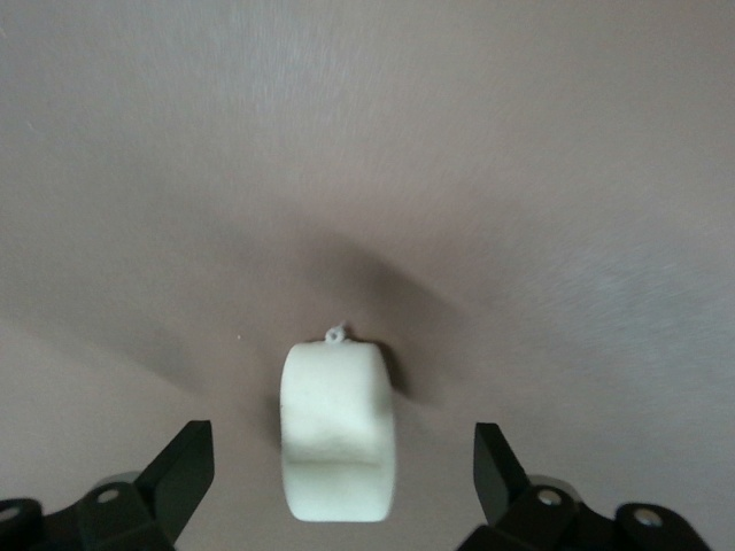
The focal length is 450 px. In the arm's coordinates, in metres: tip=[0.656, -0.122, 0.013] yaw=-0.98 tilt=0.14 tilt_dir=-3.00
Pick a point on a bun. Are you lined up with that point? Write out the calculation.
Bun: at (339, 431)
Going straight down, the gripper lands at: (343, 448)
Gap right in the image ≈ 0.001 m
Gap up in the image ≈ 0.017 m
Image right, in the arm's axes = (cos(yaw), sin(yaw)) = (cos(-0.98), sin(-0.98)) = (0.557, -0.830)
Image up, in the arm's axes = (-sin(yaw), cos(yaw)) = (0.830, 0.557)
Move = gap right × image right + gap up × image up = 0.001 × (0.557, -0.830) + 0.017 × (0.830, 0.557) = (0.015, 0.009) m
Target = tip + move = (0.656, -0.122) + (0.015, 0.009) = (0.671, -0.113) m
Length of the move = √(0.015² + 0.009²) = 0.017 m
Lined up (within 0.02 m)? 0.017 < 0.02, so yes
